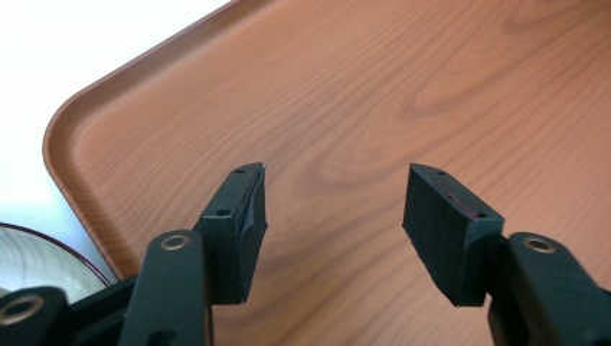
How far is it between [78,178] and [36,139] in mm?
39

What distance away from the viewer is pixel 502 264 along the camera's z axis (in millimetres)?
69

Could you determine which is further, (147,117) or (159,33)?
(159,33)

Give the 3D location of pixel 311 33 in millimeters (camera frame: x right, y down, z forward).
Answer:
(4, -89, 198)

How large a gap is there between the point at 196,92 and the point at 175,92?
0.041ft

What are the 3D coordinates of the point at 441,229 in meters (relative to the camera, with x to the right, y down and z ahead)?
(0.036, 0.015, 0.083)

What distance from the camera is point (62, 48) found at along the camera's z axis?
0.191 m

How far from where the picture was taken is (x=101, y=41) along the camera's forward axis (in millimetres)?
193

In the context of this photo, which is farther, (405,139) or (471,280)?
(405,139)

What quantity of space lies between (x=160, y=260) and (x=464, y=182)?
0.158 m

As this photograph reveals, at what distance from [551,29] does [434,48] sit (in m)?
0.083

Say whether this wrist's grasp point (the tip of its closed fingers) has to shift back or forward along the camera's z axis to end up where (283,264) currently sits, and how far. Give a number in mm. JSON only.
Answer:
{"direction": "forward", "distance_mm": 38}

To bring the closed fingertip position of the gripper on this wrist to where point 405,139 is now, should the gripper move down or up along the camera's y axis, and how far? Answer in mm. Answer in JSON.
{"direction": "up", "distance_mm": 27}

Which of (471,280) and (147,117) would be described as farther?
(147,117)

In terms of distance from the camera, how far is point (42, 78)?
18.3 centimetres

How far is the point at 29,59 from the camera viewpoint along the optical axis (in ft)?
0.613

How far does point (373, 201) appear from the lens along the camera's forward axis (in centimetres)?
16.4

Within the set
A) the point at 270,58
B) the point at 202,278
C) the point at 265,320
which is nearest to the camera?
the point at 202,278

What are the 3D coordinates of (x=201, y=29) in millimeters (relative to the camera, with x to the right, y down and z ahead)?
(-63, -87, 188)

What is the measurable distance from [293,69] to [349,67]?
0.034 meters

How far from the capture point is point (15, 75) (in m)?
0.183

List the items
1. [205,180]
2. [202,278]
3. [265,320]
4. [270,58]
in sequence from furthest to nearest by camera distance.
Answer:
1. [270,58]
2. [205,180]
3. [265,320]
4. [202,278]

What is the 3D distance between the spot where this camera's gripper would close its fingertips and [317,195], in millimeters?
51

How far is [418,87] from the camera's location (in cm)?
18.8

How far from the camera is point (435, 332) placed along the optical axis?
0.474 feet

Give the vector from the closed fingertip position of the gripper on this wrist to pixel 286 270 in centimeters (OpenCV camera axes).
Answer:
(-1.9, 3.9, 3.8)

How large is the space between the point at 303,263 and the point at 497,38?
18.9 centimetres
